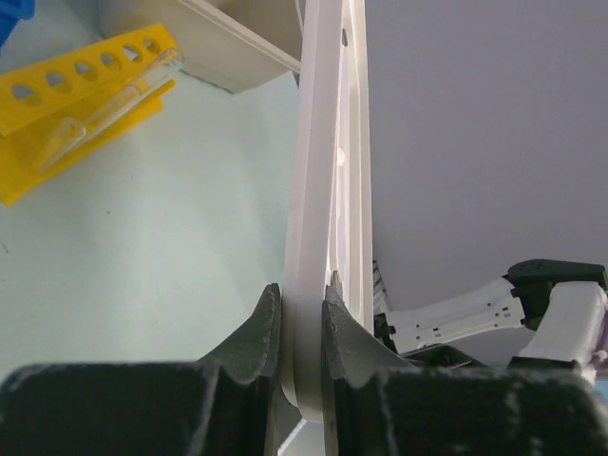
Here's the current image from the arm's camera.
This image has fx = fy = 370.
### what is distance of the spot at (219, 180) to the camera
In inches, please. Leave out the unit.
22.8

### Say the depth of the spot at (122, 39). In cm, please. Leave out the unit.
38.6

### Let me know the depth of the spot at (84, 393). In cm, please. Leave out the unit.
3.1

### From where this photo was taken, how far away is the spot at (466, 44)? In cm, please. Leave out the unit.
69.8

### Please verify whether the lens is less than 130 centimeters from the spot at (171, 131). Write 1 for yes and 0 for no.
1

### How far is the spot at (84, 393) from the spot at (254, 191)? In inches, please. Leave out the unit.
24.2

